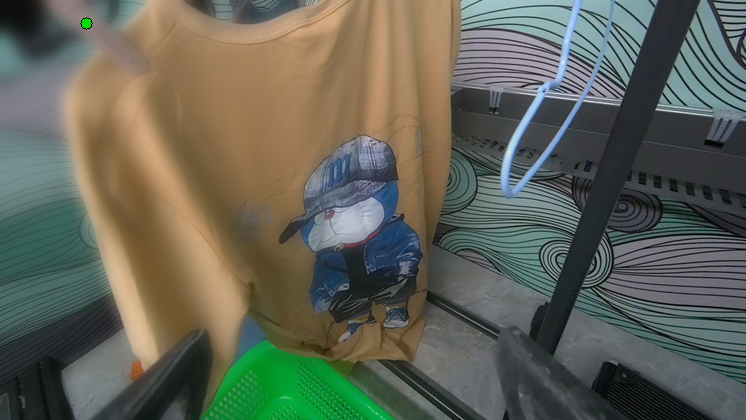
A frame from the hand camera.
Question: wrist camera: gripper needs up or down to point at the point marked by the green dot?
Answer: Go up to aim at the point marked by the green dot.

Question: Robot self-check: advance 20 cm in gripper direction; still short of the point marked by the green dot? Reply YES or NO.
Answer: NO

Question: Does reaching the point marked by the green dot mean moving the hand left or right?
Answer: Left, I think.

